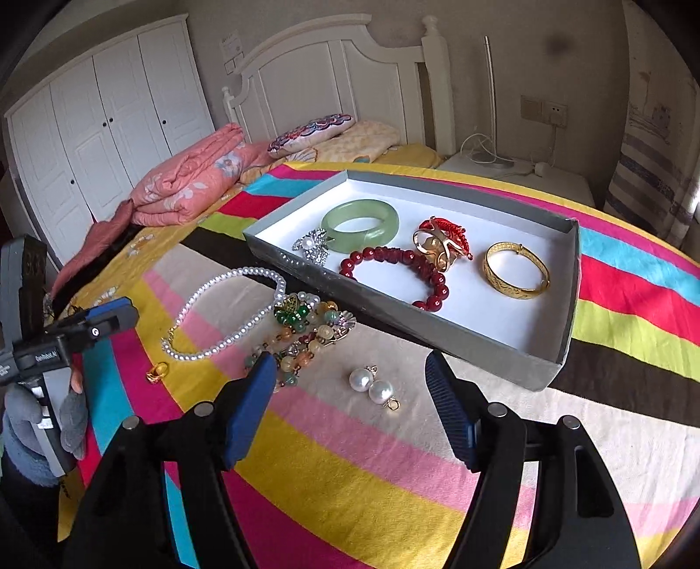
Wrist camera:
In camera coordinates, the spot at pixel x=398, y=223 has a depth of 0.248 m.
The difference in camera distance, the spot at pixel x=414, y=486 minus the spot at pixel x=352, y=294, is -0.080 m.
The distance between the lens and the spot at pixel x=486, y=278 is 0.193 m.
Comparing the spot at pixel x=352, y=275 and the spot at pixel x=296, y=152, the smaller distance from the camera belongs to the spot at pixel x=352, y=275.
